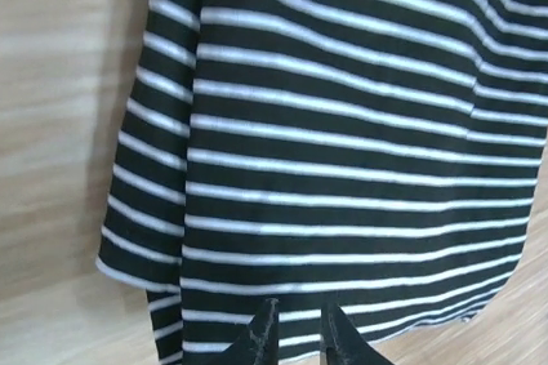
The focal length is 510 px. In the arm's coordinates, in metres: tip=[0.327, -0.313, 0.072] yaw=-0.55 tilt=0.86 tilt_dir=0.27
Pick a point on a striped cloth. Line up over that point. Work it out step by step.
Striped cloth: at (338, 132)
Spot straight below the gripper: (256, 289)
Error right in the image ≈ 0.033 m
Error up in the image ≈ 0.050 m
Image right, in the arm's axes = (cos(yaw), sin(yaw)) = (cos(-0.55), sin(-0.55)) = (0.853, -0.523)
Image up, in the arm's axes = (-sin(yaw), cos(yaw)) = (0.523, 0.853)
Move = error right × image right + error up × image up = 0.033 × (0.853, -0.523) + 0.050 × (0.523, 0.853) = (0.054, 0.025) m
Goal = tip + move = (0.327, -0.313) + (0.054, 0.025) = (0.381, -0.288) m
Distance to move = √(0.054² + 0.025²) = 0.060 m
Lined up before moving (within 0.02 m)? 0.060 ≥ 0.02, so no
